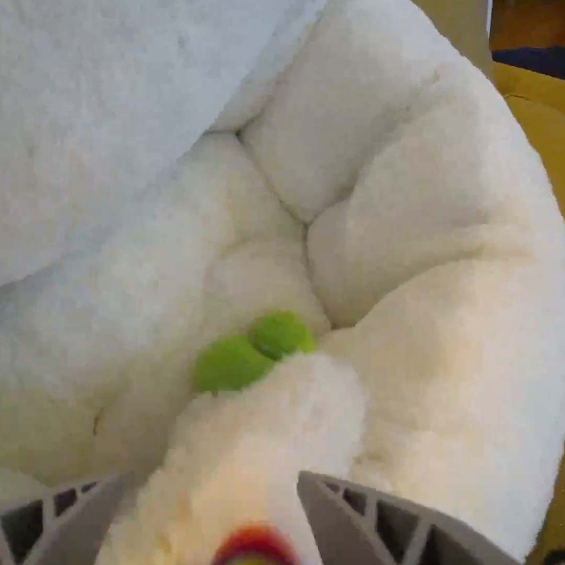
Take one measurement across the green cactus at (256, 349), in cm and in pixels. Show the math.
True size ~ 7.2 cm
Opposite edges: (193, 383), (304, 325)
Size in pixels = sqrt((304 - 193)**2 + (383 - 325)**2) = 125 px
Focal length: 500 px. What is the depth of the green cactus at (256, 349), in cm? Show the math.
Depth = focal length * true size / size in pixels = 500 * 7.2 / 125 = 28.8 cm
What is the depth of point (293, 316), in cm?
29.8
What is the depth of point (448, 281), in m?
0.252
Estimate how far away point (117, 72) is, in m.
0.151
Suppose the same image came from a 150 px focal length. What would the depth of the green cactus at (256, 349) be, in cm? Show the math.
Depth = focal length * true size / size in pixels = 150 * 7.2 / 125 = 8.6 cm
